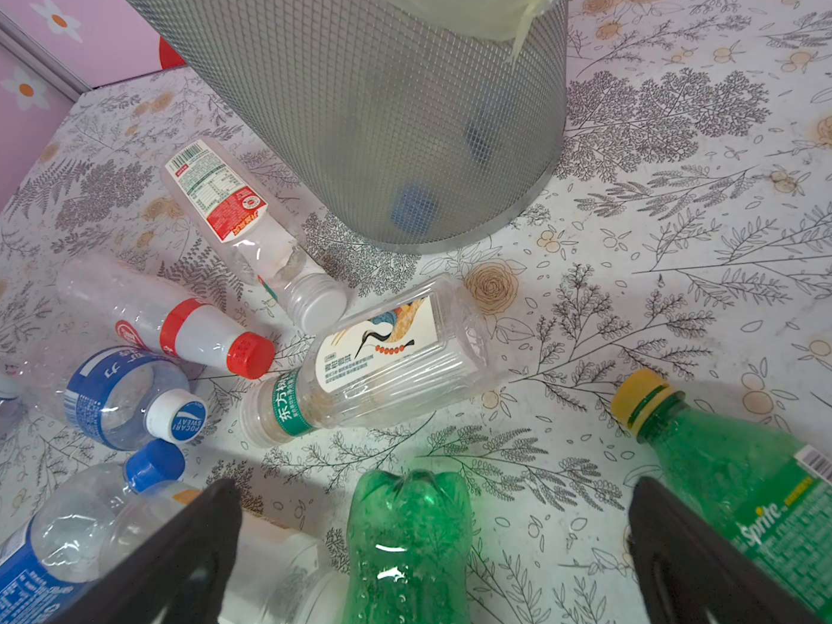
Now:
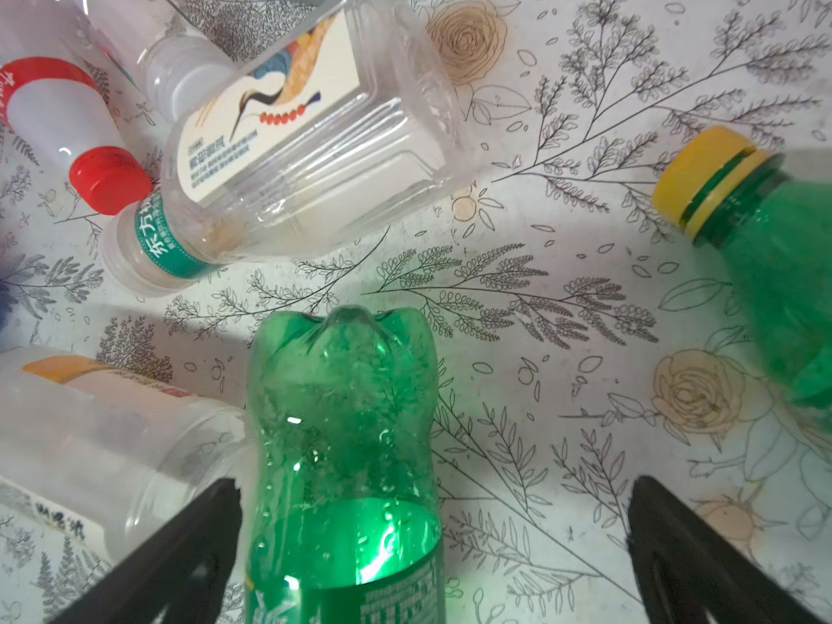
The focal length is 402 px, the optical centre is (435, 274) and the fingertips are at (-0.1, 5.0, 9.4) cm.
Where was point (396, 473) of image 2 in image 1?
[440, 607]
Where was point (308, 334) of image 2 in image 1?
[387, 488]
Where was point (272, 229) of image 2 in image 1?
[370, 411]
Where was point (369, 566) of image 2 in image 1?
out of view
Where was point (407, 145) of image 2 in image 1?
[463, 373]
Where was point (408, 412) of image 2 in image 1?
[452, 551]
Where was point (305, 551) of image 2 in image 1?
out of view
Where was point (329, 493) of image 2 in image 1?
[396, 621]
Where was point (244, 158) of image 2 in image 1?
[363, 370]
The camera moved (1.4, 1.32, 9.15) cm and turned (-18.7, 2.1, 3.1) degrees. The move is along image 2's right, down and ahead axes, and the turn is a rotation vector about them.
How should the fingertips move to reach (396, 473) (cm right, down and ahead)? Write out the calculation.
Match in image 1: (440, 607)
Lens distortion: small, but non-square pixels can throw off triangulation
Depth by eye ≈ 11.6 cm
Right of the camera ≈ -1.1 cm
Down from the camera ≈ 5.4 cm
From the fingertips = (right, down, depth) − fingertips = (-1.1, 5.4, 11.6) − (-0.1, 5.0, 9.4) = (-1.0, 0.4, 2.2) cm
Is that point where the fingertips would close? no
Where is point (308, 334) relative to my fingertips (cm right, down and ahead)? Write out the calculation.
Match in image 1: (387, 488)
Lens distortion: small
With the camera's turn undone = (387, 488) rotated by (18.7, -2.1, -3.1) degrees = (385, 343)
Parallax in x = 385 − 308 = 77 px
Pixels from centre = 385 − 435 = -50 px
Depth = (focal length × move right − pixels from centre × move ahead) / parallax = (402 × 1.4 − (-50) × 9.15) / 77 = (562.8 − (-457.5)) / 77 = 1020.3 / 77 = 13.3 cm
Right of the camera = (x − centre x) × depth / focal length = (308 − 435) × 13.3 / 402 = -4.2 cm
Down from the camera = (y − centre y) × depth / focal length = (334 − 274) × 13.3 / 402 = 2.0 cm
From the fingertips = (right, down, depth) − fingertips = (-4.2, 2.0, 13.3) − (-0.1, 5.0, 9.4) = (-4.1, -3.0, 3.9) cm
Is that point where the fingertips would close? no
